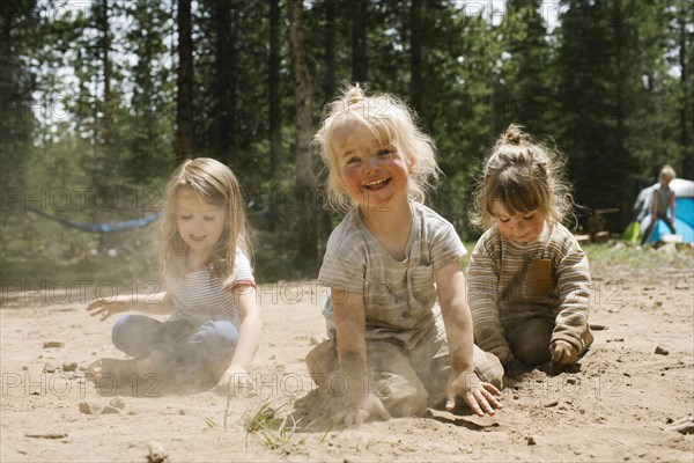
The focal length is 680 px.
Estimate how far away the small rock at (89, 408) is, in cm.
274.4
